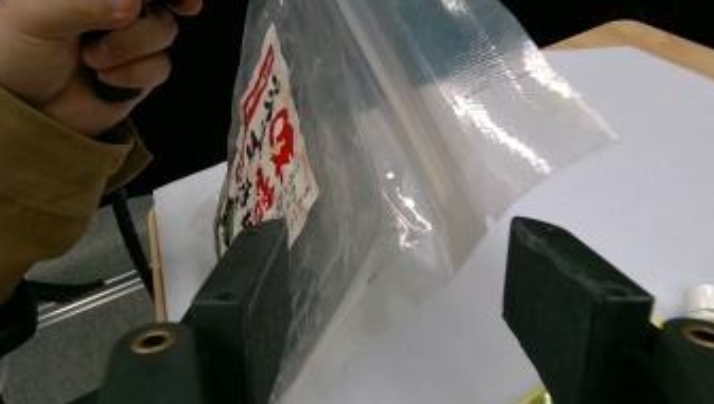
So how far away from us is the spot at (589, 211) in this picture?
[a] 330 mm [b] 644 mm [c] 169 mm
[a] 330 mm
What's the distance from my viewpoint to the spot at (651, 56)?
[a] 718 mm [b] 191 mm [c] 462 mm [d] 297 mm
[c] 462 mm
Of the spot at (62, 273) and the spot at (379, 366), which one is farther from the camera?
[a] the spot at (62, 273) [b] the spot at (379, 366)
[a] the spot at (62, 273)
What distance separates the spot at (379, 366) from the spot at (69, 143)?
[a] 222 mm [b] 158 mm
[a] 222 mm
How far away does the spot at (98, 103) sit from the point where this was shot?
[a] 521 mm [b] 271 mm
[b] 271 mm
